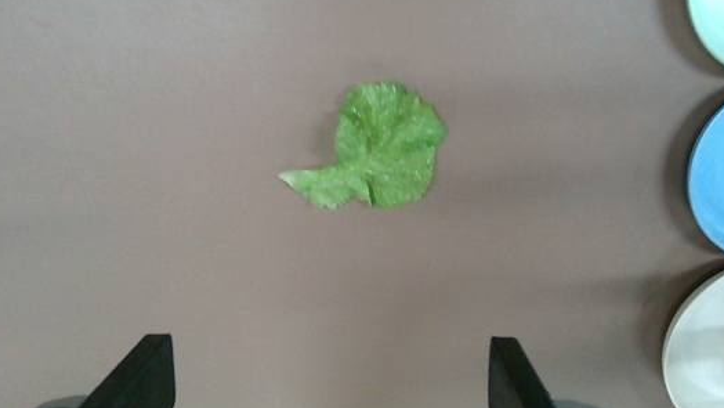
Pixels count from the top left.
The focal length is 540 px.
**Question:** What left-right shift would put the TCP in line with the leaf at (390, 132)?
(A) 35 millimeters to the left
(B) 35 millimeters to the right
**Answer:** B

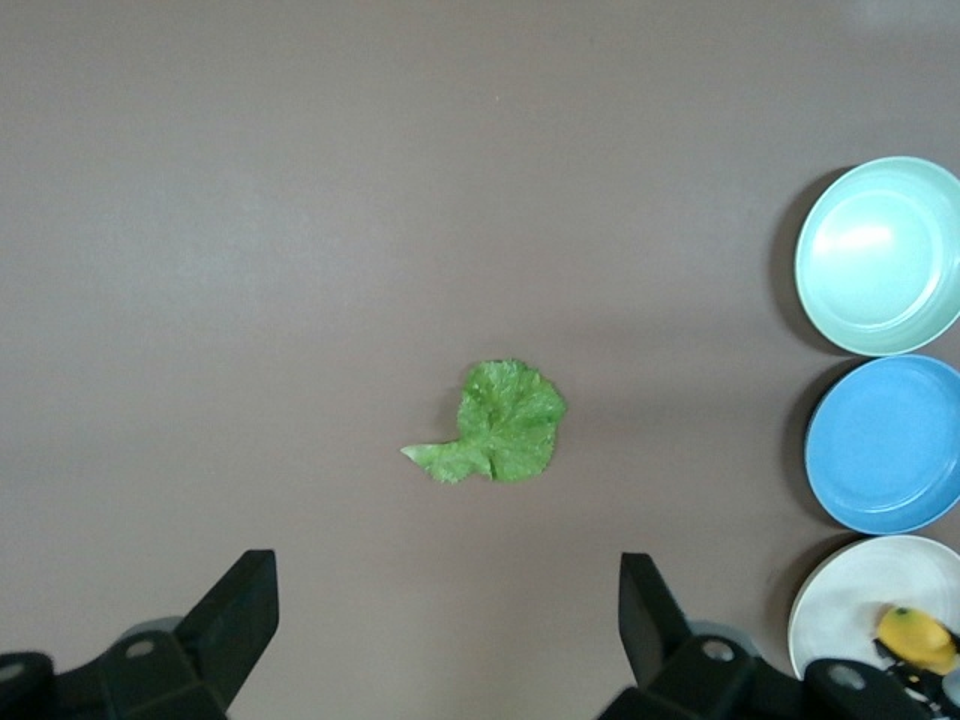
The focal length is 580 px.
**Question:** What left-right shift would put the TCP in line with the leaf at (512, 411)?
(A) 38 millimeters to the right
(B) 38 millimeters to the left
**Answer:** A

